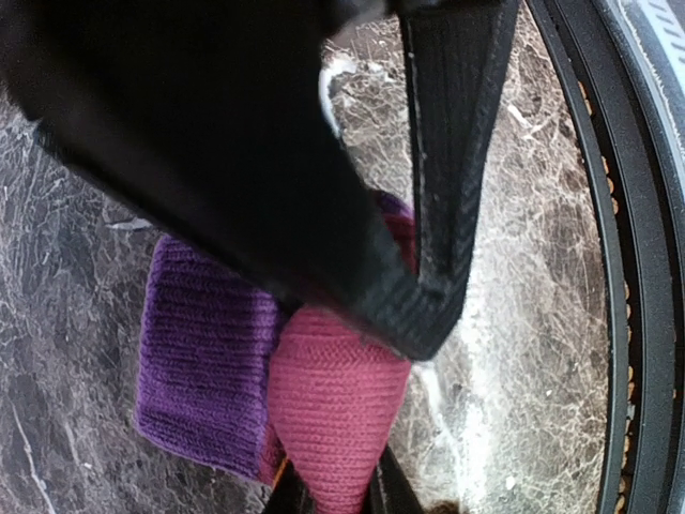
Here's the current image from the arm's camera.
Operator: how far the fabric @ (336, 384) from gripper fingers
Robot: The gap is 3.2 centimetres.
